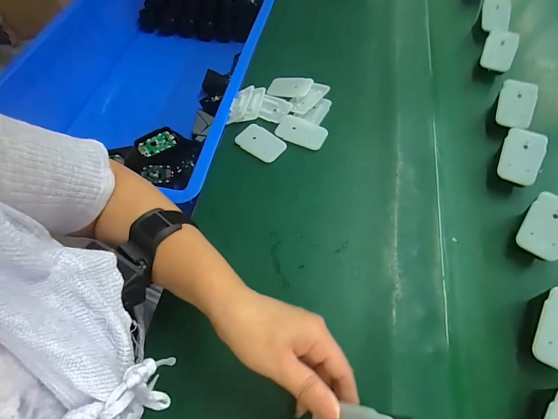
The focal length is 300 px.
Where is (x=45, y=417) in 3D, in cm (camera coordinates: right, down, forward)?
(-11.8, 10.5, 15.1)

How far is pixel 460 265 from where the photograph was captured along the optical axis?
0.326m

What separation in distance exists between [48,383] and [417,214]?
359 mm

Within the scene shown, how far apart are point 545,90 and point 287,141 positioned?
1.611 meters

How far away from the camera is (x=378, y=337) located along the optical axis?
29.8cm

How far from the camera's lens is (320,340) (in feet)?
0.716

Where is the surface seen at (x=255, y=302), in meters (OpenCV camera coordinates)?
(-0.018, 0.070, 0.225)

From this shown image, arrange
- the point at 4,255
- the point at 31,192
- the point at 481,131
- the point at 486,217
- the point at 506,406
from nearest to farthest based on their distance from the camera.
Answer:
1. the point at 4,255
2. the point at 31,192
3. the point at 506,406
4. the point at 486,217
5. the point at 481,131

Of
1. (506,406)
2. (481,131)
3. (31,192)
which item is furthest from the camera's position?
(481,131)

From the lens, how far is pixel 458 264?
0.327 m

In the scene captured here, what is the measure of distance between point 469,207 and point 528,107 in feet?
0.501

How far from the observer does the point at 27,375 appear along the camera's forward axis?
14.9 centimetres

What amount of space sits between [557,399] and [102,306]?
0.345m

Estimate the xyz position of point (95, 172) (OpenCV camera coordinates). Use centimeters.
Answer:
(-16.5, -3.3, 26.8)

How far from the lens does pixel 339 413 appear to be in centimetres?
19.6

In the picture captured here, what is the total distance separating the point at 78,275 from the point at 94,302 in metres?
0.019

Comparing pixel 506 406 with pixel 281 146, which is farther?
pixel 281 146

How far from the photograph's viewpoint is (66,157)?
0.797ft

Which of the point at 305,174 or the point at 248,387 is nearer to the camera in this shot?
the point at 248,387

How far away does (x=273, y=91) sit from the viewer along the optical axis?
458 millimetres

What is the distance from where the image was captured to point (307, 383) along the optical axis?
207mm

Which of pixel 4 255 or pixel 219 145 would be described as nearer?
pixel 4 255

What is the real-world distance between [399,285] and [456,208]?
130mm
